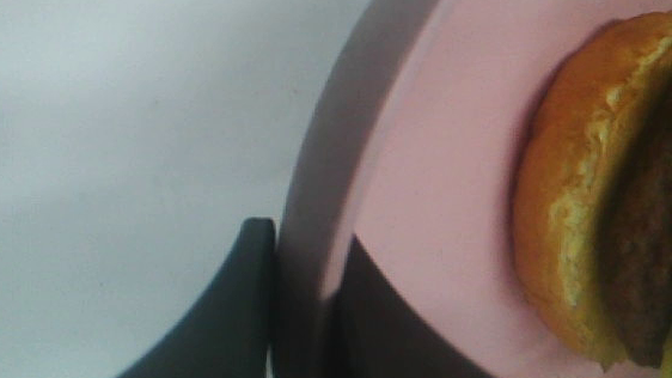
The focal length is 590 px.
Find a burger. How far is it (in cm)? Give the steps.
Location: (576, 224)
Opposite edges: (591, 38), (591, 358)
Size in pixels = 358 - 38 = 320 px
Actual size ≈ 7.9 cm
Depth = focal length * actual size / size in pixels = 590 * 7.9 / 320 = 14.6 cm
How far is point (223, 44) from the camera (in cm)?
26.5
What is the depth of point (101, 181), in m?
0.245
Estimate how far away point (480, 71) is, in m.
0.134
